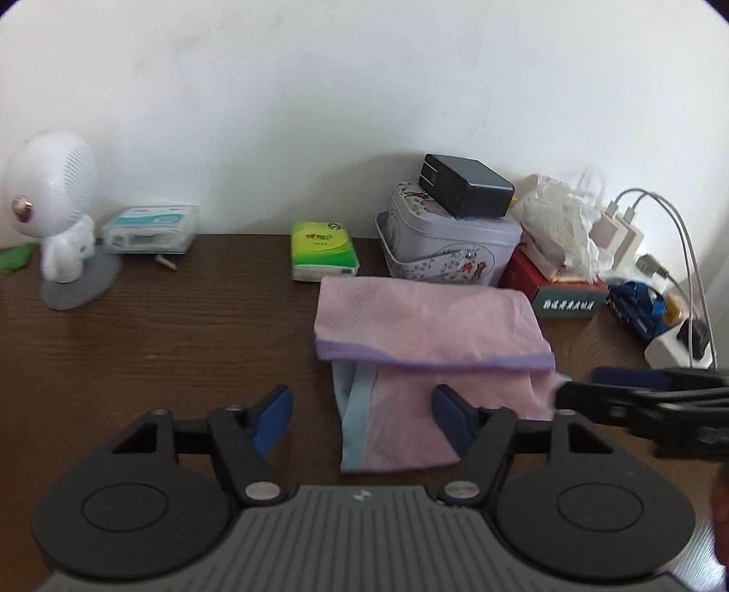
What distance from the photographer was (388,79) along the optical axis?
0.228 m

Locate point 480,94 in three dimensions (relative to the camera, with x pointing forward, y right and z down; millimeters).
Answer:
(240, 100, -184)

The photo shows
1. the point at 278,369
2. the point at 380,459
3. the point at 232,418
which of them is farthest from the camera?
the point at 278,369

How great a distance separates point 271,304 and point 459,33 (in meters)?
0.263

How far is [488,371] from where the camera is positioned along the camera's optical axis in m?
0.166

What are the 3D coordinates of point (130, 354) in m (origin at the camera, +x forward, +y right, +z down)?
(0.180, -0.150, 0.029)

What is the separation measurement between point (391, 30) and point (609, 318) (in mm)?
346

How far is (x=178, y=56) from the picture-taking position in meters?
0.183

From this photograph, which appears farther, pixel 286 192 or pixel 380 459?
pixel 286 192

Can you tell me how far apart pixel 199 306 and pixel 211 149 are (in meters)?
0.137

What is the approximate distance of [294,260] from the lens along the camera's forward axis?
0.808ft

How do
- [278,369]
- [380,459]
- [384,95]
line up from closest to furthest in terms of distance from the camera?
[380,459], [278,369], [384,95]

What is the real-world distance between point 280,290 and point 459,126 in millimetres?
207

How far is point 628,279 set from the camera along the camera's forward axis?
0.312 meters

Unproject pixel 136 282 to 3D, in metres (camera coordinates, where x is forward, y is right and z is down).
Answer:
(0.224, -0.179, -0.021)

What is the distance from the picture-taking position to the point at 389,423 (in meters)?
0.159

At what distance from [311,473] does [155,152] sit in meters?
0.281

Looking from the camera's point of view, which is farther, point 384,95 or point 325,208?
point 325,208

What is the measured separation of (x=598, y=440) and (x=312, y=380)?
156 millimetres

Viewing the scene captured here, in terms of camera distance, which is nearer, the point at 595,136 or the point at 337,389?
the point at 337,389

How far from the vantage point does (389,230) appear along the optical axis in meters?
0.286

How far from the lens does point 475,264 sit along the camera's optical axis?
0.266 meters

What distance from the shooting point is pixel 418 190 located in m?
0.274
